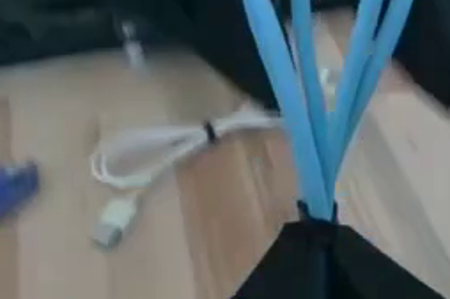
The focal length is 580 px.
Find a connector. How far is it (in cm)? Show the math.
Location: (119, 209)
Edge pixels: (98, 245), (130, 196)
Size in the image = √((130 − 98)² + (245 − 196)²) = 59 px
Physical size ≈ 3.4 cm
Depth = focal length × physical size ÷ size in the image = 580 × 3.4 ÷ 59 = 33.4 cm
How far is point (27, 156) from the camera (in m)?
0.371
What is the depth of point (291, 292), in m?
0.077
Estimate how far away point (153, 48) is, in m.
0.438
